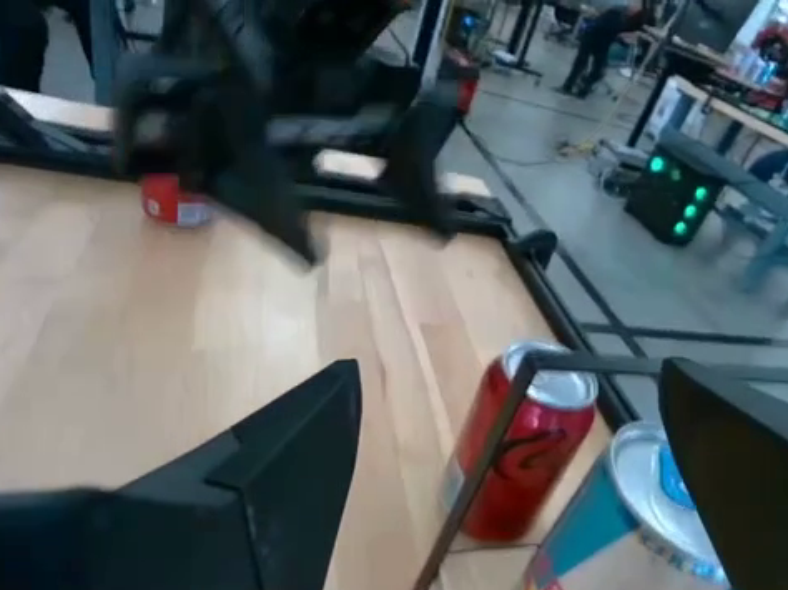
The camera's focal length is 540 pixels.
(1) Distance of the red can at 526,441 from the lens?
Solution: 276 mm
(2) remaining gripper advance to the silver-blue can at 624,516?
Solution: 29 mm
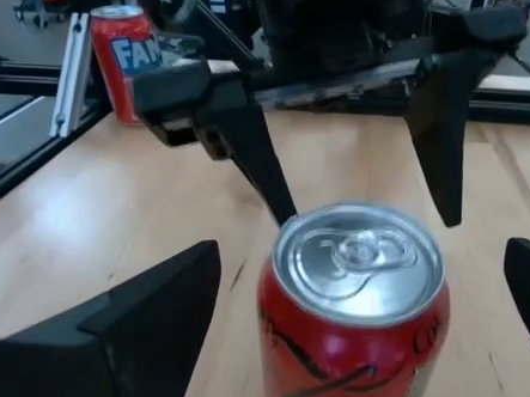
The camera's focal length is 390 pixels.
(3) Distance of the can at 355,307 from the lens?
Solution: 106 mm
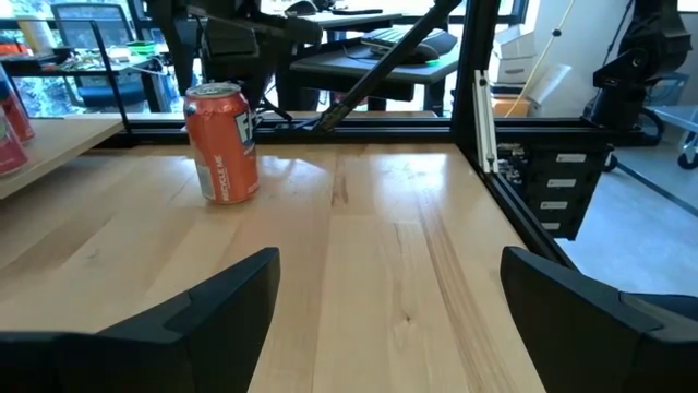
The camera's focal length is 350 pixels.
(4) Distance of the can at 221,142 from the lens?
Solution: 356 mm
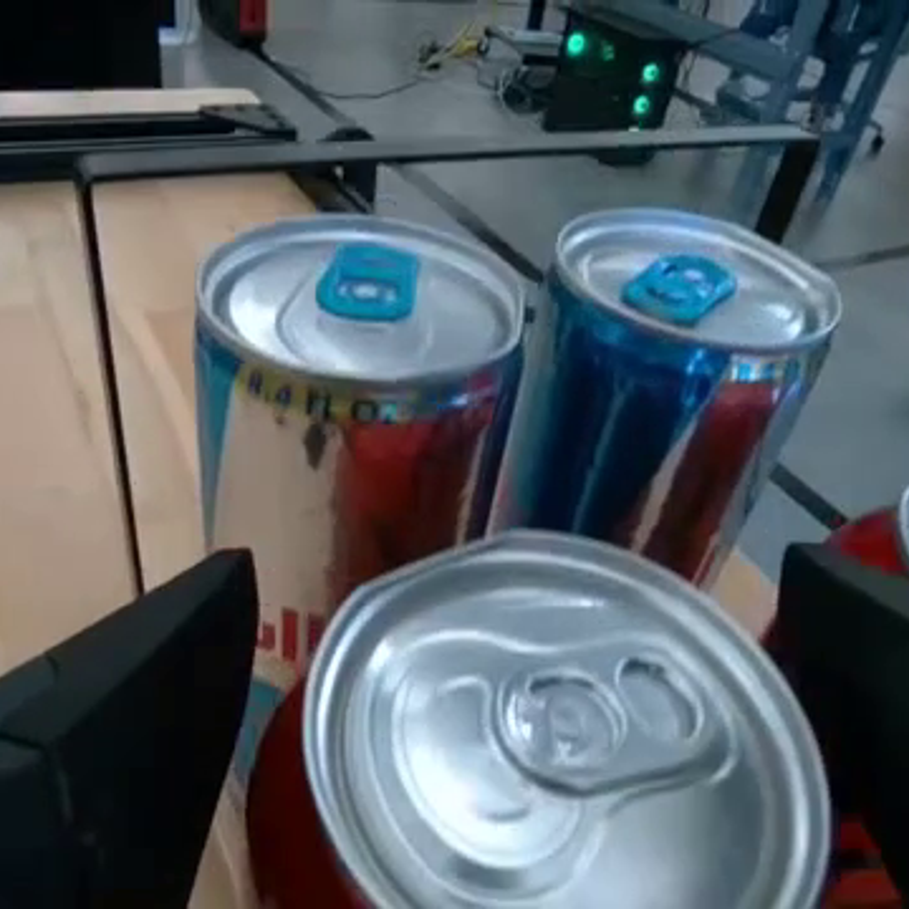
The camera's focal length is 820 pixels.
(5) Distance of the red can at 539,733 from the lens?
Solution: 82 mm
